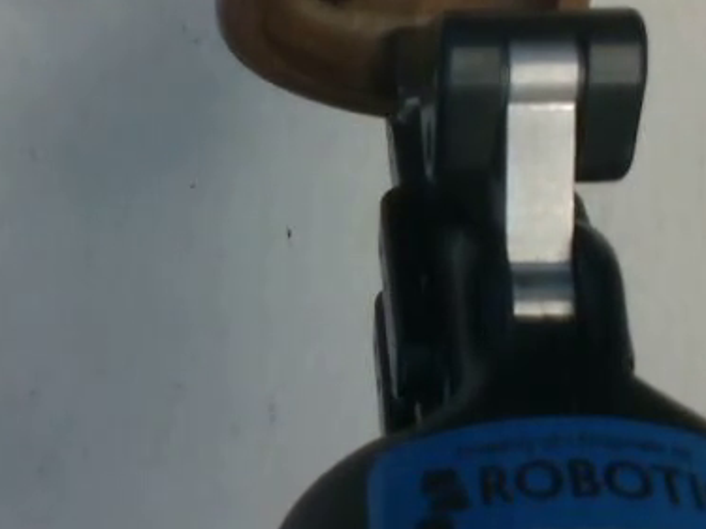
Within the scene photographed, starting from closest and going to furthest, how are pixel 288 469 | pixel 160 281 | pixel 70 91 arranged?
pixel 70 91 < pixel 160 281 < pixel 288 469

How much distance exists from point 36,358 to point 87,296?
0.120 feet

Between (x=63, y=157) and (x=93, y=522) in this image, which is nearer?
(x=63, y=157)

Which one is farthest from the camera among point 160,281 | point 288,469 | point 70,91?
point 288,469

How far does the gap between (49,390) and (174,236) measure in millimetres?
90

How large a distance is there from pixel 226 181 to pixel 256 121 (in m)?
0.03

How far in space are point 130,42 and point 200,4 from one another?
2.9 centimetres

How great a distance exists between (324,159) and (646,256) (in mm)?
139

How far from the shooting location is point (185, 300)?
1.506 ft

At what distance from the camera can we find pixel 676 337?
0.49 m

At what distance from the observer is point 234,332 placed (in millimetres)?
469

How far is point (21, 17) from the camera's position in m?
0.40

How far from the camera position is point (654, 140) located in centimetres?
44.8

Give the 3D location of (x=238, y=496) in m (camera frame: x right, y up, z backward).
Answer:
(-0.051, -0.103, -0.509)

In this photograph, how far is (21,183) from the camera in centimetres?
42.7

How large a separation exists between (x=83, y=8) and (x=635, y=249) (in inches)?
9.29

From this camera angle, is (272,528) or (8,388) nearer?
(8,388)

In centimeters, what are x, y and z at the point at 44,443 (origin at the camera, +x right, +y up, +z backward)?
(-13.2, -7.7, -48.5)

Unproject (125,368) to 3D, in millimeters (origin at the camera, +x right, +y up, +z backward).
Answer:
(-95, -43, -471)

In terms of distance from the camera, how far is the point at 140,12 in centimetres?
40.2

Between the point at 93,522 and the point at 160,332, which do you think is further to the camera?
the point at 93,522

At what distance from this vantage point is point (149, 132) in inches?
16.67

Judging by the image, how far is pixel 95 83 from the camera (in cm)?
41.2
